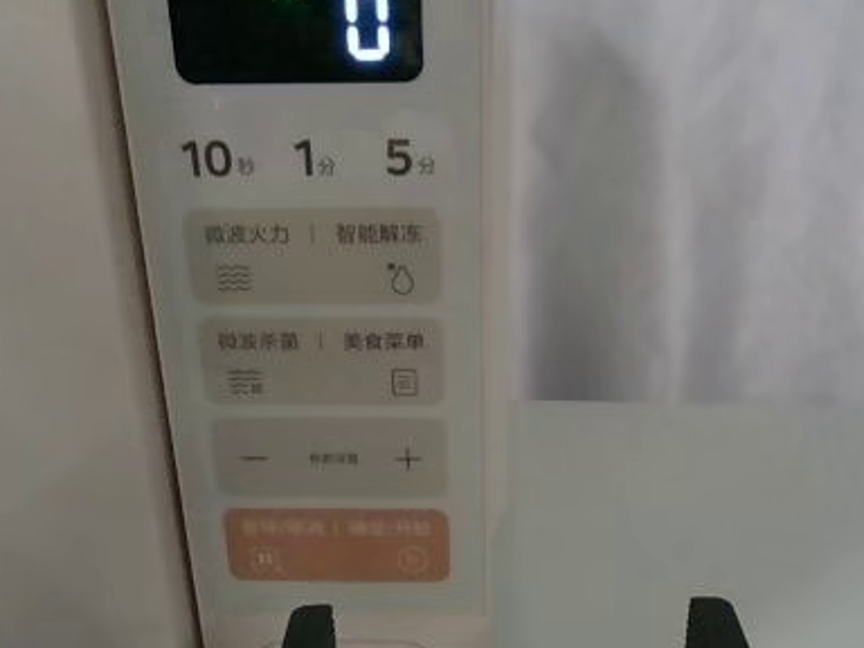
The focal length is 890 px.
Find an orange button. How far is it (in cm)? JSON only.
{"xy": [273, 543], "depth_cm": 23.3}
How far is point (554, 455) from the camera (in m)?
0.447
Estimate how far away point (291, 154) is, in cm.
19.3
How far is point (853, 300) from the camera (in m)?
0.557
